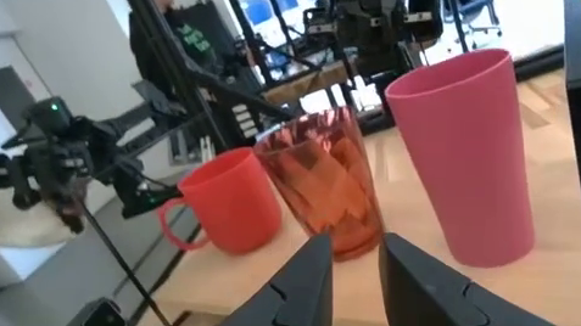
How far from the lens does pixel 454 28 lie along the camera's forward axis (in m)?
4.23

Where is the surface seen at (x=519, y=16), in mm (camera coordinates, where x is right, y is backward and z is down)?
(2421, -4031, -1556)

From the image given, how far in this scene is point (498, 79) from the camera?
20.4 centimetres

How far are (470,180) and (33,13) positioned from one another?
177.88 inches

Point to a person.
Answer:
[171, 12]

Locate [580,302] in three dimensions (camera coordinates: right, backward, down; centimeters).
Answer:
(16.2, -20.1, 7.8)

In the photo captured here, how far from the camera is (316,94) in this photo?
177.7cm

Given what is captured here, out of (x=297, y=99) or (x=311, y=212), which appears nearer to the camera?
(x=311, y=212)

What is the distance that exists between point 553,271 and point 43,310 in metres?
3.26

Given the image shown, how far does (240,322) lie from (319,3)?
556mm

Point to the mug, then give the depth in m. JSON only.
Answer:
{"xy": [233, 201], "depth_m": 0.402}

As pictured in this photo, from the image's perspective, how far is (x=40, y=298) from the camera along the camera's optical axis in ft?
9.84

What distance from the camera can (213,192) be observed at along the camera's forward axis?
39.6cm

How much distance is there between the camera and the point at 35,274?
11.649 ft

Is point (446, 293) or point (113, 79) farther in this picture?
point (113, 79)

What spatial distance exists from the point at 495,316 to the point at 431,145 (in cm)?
17.4

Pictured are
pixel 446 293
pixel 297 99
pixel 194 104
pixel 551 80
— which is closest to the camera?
pixel 446 293

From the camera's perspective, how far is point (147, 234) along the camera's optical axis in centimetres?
76.5

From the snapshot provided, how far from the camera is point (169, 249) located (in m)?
0.65
